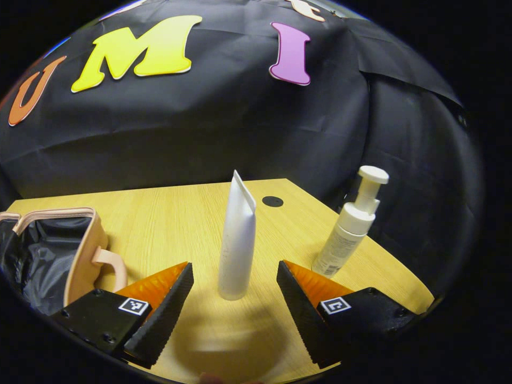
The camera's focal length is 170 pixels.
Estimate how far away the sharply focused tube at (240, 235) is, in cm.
13.8
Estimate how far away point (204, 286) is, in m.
0.184
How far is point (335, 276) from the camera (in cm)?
20.1
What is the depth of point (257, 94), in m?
0.371
